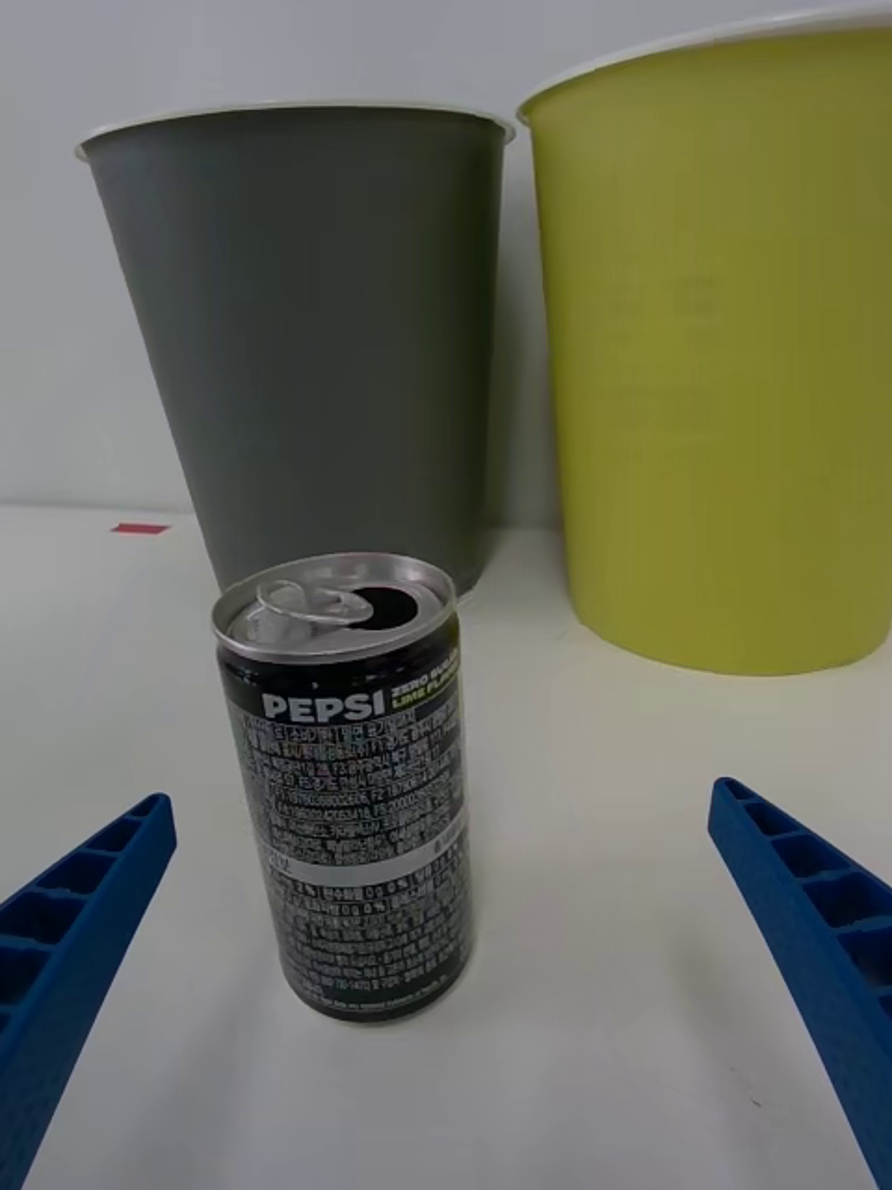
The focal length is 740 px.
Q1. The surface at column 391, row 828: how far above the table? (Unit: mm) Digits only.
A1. 61

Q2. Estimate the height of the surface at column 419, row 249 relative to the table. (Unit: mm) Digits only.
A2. 177

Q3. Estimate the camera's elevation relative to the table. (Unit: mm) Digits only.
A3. 165

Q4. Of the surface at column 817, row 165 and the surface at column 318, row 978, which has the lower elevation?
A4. surface at column 318, row 978

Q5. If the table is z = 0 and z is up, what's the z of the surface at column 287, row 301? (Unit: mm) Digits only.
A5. 160

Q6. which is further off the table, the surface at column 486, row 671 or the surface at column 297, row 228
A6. surface at column 297, row 228

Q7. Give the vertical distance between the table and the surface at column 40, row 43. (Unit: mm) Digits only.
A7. 321

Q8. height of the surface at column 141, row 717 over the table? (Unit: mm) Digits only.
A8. 0

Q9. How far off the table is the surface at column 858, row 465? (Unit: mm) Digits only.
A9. 93

